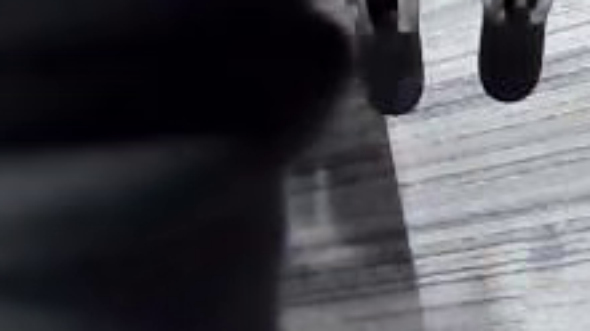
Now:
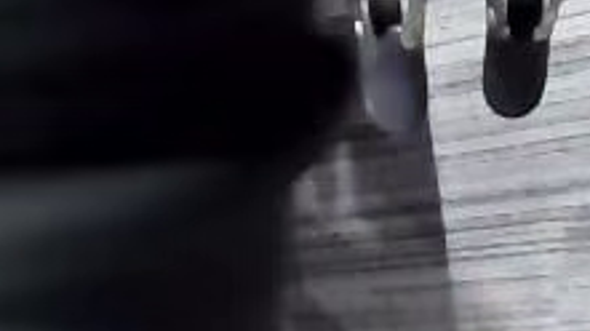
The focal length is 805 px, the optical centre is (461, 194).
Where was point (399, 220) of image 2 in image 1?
[367, 248]
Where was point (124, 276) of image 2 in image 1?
on the gripper
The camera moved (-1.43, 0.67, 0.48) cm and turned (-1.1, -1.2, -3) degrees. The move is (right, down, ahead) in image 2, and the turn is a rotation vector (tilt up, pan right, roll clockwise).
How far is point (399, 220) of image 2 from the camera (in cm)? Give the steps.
In image 1: (367, 248)
Lens distortion: small
Without the rotation = (367, 248) rotated by (1.1, 1.2, 3) degrees = (382, 228)
Parallax in x = 382 - 399 = -17 px
Pixels from centre = 382 - 461 = -79 px
Depth = (focal length · move right - pixels from centre · move ahead) / parallax = (805 · (-1.43) - (-79) · 0.48) / (-17) = (-1151.15 - (-37.92)) / (-17) = -1113.23 / (-17) = 65.5 cm
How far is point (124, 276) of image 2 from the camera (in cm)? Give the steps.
In image 1: it moves with the camera, so can't triangulate
Depth ≈ 6.2 cm
